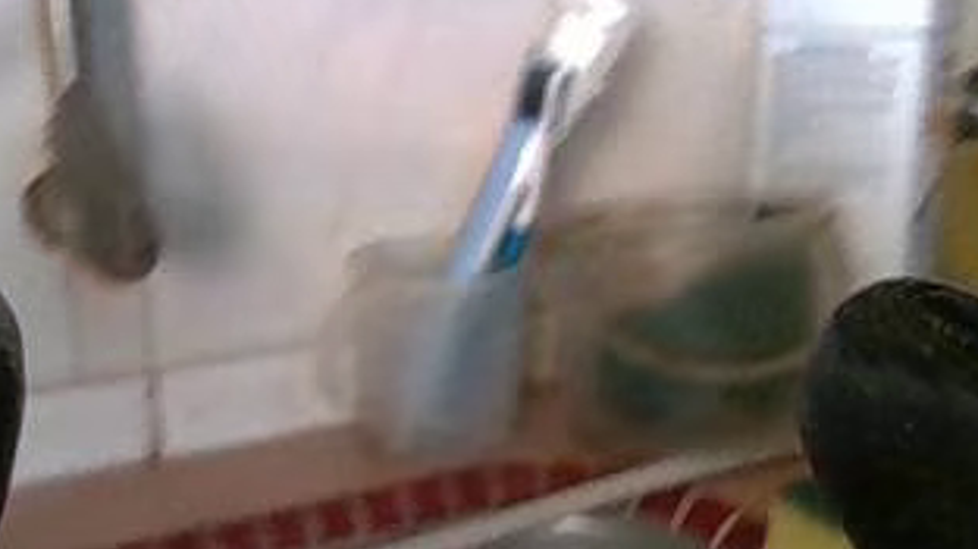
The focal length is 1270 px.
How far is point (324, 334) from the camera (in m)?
0.52
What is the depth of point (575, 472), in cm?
48.9
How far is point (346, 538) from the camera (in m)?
0.46
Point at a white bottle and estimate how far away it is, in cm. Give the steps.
Position in the image: (863, 4)
Edge pixels: (760, 60), (947, 82)
Apparent size = √((947 − 760)² + (82 − 60)²) = 188 px
Real size ≈ 7.1 cm
Depth = focal length × real size / apparent size = 1270 × 7.1 / 188 = 48.0 cm
